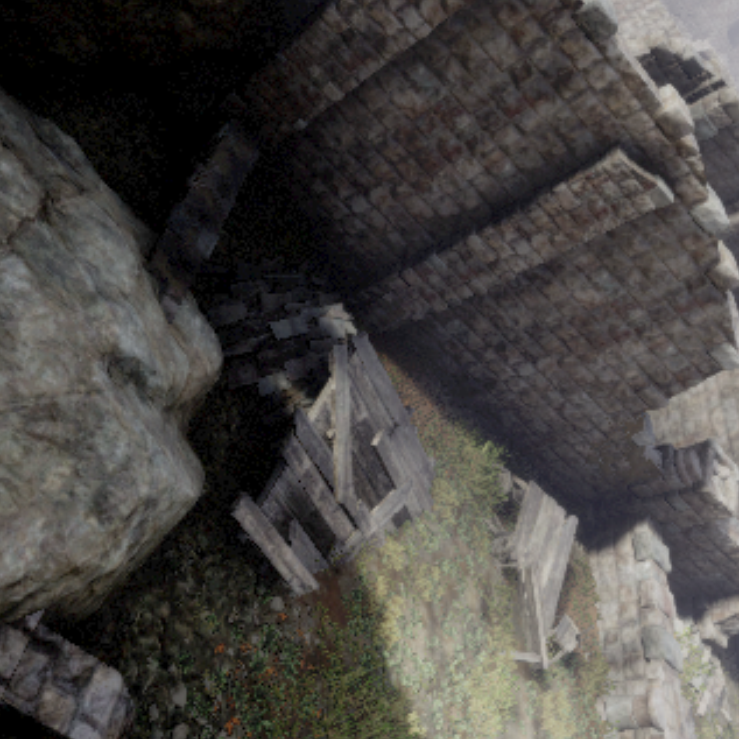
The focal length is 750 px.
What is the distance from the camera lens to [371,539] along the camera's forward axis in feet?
45.7

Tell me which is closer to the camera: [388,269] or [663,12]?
[388,269]

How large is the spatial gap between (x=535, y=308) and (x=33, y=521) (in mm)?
11178

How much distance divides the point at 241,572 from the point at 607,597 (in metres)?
11.5

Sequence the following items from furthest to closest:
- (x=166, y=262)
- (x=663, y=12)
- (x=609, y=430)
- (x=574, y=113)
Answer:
(x=663, y=12)
(x=609, y=430)
(x=574, y=113)
(x=166, y=262)

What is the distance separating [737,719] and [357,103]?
2108 cm

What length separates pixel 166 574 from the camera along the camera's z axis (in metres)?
10.5

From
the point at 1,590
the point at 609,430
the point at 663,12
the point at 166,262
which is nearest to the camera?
the point at 1,590

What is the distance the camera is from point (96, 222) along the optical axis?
9.80 m

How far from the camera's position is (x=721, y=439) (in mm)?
25673

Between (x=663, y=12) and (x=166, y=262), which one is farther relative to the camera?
(x=663, y=12)

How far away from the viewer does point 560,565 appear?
17.8 m

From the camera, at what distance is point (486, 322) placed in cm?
1667

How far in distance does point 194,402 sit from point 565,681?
35.6 ft

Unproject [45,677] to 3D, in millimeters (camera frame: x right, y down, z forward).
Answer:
(-3265, 2980, 8040)

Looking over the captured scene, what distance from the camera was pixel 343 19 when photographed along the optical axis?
1145 cm

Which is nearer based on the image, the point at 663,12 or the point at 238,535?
the point at 238,535

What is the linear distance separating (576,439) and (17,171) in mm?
14568

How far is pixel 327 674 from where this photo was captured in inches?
475

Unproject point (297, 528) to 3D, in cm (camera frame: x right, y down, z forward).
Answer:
(-115, 233, 1222)

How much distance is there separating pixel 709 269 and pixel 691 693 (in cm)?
1277

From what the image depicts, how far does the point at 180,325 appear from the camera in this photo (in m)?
10.8

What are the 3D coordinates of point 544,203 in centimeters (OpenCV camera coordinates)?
(319, -310, 1350)
